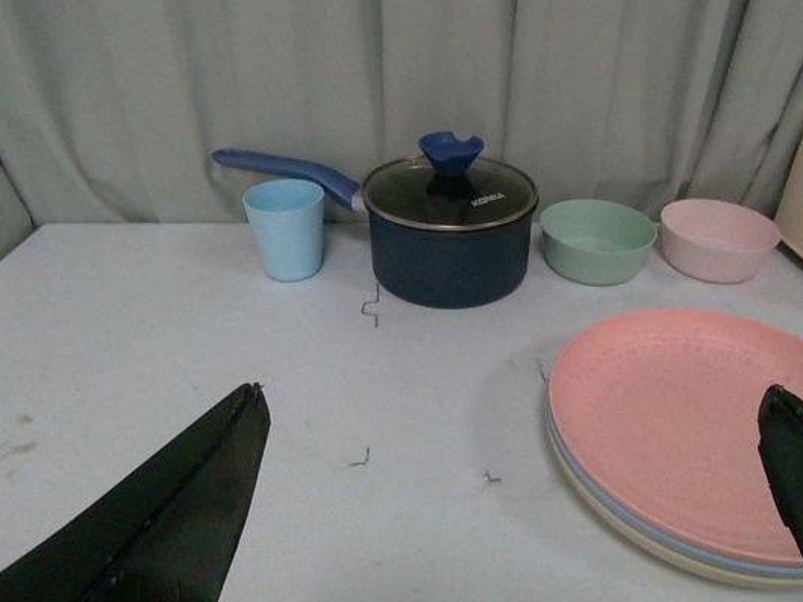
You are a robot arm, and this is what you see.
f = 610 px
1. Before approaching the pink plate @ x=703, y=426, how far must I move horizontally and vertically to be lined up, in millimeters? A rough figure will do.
175 millimetres right and 245 millimetres down
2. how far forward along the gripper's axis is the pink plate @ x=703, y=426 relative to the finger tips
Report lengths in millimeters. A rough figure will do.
234 millimetres
